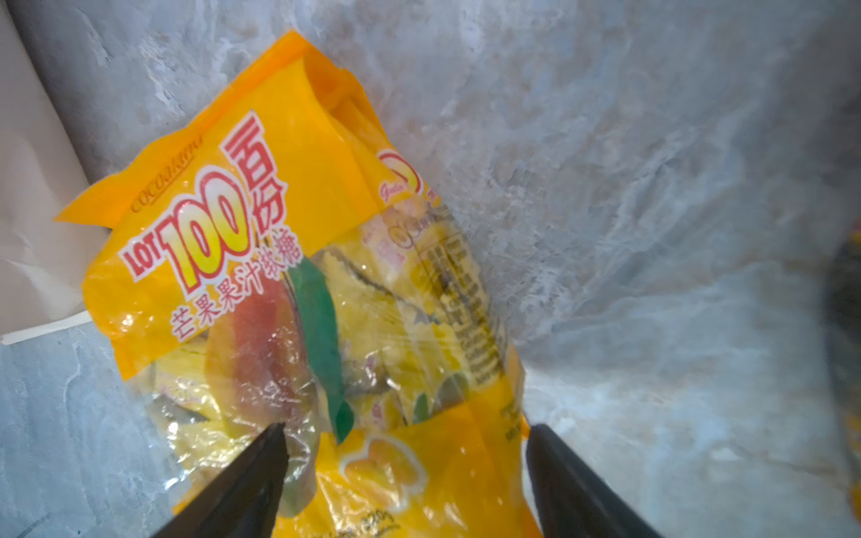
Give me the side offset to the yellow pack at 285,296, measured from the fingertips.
Close to 3.8 centimeters to the left.
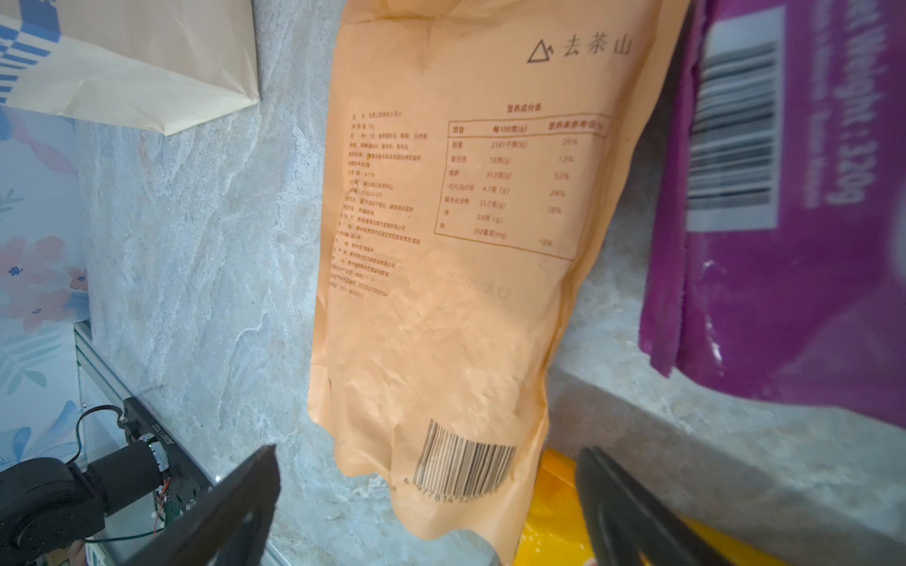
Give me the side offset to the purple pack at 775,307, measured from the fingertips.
Close to 8.7 centimeters to the right.
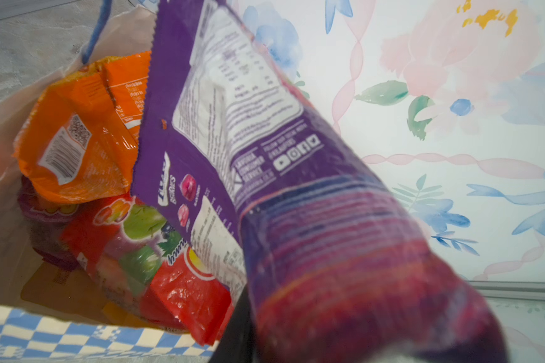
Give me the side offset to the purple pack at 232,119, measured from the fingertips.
Close to 1.7 centimeters to the left.
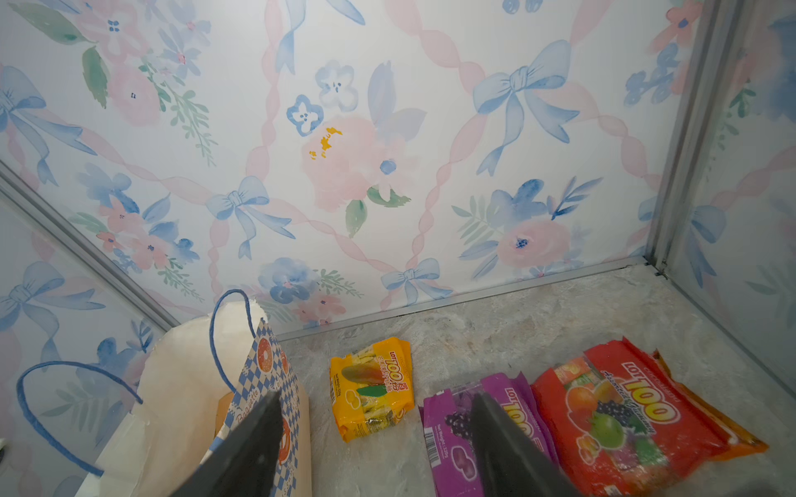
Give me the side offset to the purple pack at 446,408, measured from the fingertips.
Close to 10.2 centimeters to the right.
